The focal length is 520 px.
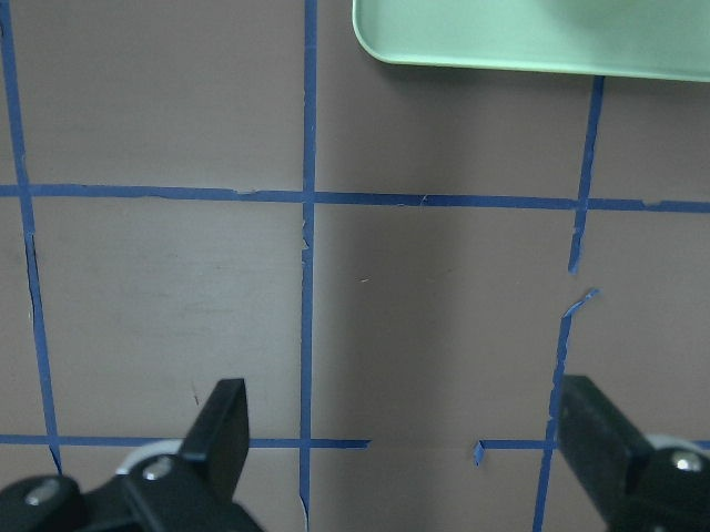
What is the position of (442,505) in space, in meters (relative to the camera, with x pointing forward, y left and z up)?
(0.524, -0.079, -0.245)

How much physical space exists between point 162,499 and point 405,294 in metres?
0.387

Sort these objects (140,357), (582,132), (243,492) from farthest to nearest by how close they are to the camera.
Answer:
(243,492) > (140,357) > (582,132)

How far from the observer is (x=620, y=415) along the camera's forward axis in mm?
119

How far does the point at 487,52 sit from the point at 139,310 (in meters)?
0.371

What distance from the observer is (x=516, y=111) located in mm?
436

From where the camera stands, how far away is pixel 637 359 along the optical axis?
495 mm

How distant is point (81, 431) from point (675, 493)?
1.724ft

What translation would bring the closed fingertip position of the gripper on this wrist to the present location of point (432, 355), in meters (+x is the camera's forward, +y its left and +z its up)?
(0.326, -0.052, -0.047)

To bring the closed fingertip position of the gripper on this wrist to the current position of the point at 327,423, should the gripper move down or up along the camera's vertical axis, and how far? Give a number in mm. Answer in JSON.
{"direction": "down", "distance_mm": 115}

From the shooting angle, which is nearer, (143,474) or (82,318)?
(143,474)

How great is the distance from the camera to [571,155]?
44.7 cm

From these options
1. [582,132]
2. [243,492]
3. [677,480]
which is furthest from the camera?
[243,492]

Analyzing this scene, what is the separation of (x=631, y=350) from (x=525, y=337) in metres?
0.105

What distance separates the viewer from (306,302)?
46.7 cm

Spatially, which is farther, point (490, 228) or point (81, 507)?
point (490, 228)

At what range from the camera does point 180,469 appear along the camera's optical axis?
101mm

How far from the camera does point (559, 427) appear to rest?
0.144 metres

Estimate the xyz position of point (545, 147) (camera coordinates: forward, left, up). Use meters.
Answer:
(0.444, -0.155, 0.100)

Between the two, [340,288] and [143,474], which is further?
[340,288]

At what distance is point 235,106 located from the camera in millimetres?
427

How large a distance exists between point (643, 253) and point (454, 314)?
180mm

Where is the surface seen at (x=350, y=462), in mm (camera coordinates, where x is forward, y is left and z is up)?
(508, 14, -195)

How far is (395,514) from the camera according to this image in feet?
1.721

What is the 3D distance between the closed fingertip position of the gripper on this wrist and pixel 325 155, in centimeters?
31.1

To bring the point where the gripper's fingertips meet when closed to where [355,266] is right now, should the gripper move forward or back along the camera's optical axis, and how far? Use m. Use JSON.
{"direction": "forward", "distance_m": 0.303}

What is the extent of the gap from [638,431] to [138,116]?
0.428 m
